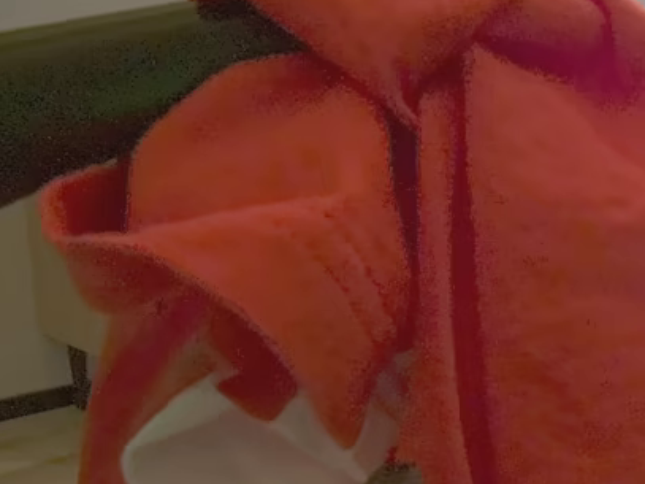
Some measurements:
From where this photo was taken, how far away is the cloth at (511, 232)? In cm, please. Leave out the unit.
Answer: 12.0
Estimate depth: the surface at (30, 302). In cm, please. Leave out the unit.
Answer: 164.7
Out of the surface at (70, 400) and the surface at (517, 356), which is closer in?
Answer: surface at (517, 356)
